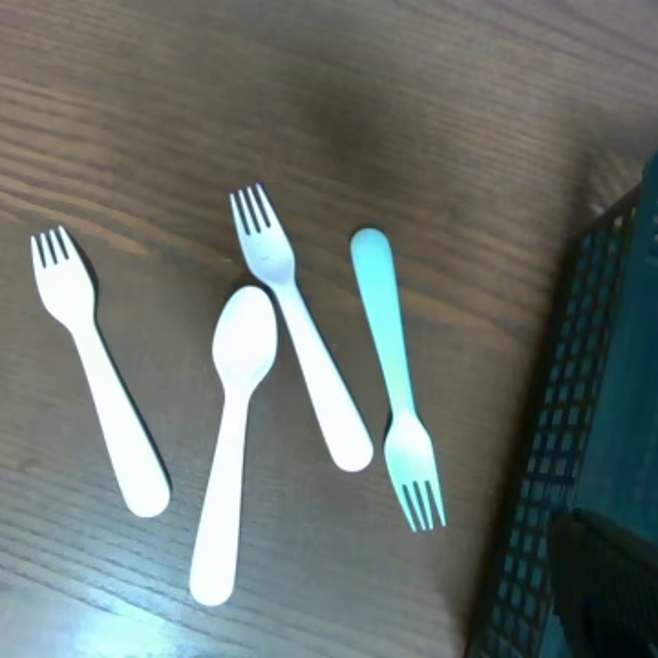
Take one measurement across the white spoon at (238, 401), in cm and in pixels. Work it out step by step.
Actual size ≈ 16.0 cm
Endpoints: (219, 603), (250, 288)
Size in the image = √((250 - 219)² + (603 - 288)²) = 317 px
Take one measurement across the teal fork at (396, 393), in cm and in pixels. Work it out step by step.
Actual size ≈ 16.5 cm
Endpoints: (362, 229), (425, 531)
Size in the image = √((425 - 362)² + (531 - 229)²) = 309 px
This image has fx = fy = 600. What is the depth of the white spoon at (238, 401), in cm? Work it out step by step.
Depth = focal length × actual size / size in the image = 600 × 16.0 / 317 = 30.3 cm
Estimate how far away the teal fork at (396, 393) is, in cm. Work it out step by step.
Depth = focal length × actual size / size in the image = 600 × 16.5 / 309 = 32.0 cm
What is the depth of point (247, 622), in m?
0.29
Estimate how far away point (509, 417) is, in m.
0.32
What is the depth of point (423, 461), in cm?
31.2
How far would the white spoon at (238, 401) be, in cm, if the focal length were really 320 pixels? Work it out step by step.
Depth = focal length × actual size / size in the image = 320 × 16.0 / 317 = 16.2 cm
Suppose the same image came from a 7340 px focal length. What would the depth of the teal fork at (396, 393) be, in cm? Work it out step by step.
Depth = focal length × actual size / size in the image = 7340 × 16.5 / 309 = 391.9 cm
